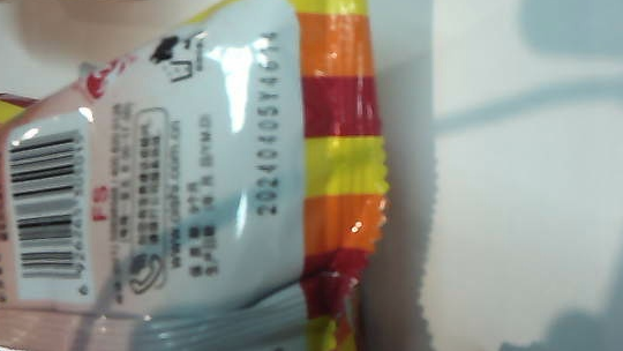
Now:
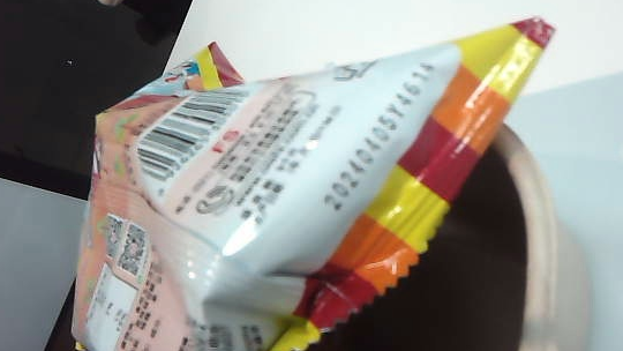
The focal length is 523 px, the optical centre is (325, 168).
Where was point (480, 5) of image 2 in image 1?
out of view
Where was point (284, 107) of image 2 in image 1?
moved
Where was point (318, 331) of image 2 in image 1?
moved
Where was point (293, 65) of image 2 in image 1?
out of view
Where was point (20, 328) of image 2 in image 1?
out of view
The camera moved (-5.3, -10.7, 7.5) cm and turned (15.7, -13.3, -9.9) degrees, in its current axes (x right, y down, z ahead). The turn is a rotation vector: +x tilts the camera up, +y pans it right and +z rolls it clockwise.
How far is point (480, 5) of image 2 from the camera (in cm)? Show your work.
In image 1: out of view, so can't triangulate
Estimated depth ≈ 20.4 cm
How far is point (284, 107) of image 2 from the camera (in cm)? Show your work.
In image 1: it moved, so can't triangulate
Estimated depth ≈ 10.3 cm
